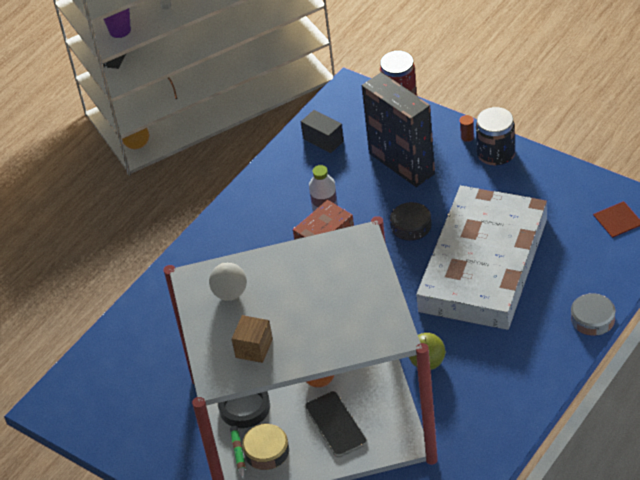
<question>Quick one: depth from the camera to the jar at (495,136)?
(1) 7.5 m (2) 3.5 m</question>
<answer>2</answer>
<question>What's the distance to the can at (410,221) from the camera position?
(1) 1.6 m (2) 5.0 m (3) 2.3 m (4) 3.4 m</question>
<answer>4</answer>
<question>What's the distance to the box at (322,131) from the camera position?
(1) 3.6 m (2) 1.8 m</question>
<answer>1</answer>
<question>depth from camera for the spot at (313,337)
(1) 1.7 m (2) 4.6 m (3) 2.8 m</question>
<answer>3</answer>
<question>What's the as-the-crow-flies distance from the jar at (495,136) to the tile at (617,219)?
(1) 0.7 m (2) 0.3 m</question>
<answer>2</answer>
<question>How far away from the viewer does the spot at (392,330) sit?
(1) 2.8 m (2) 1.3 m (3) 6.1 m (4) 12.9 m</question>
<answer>1</answer>
